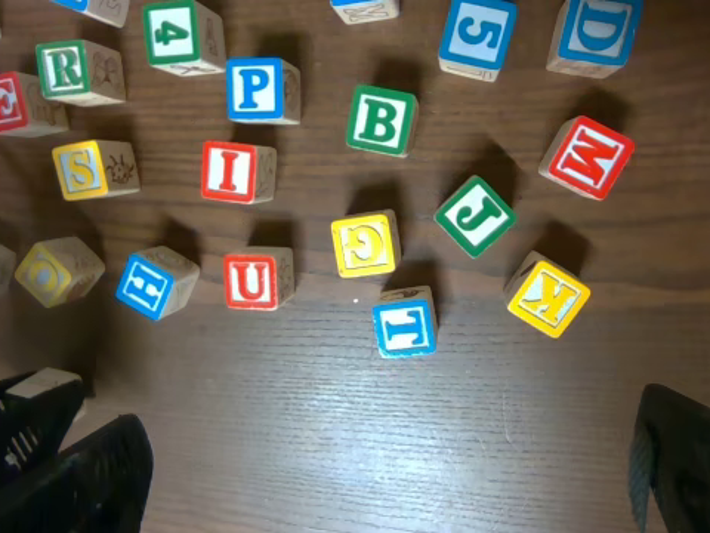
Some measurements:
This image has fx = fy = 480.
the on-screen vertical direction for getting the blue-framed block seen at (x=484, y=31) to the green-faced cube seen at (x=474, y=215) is down
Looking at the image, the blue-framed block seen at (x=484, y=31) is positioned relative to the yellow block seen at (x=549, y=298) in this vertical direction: up.
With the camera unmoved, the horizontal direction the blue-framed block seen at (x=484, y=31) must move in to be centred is left.
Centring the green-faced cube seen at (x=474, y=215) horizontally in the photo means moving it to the left.
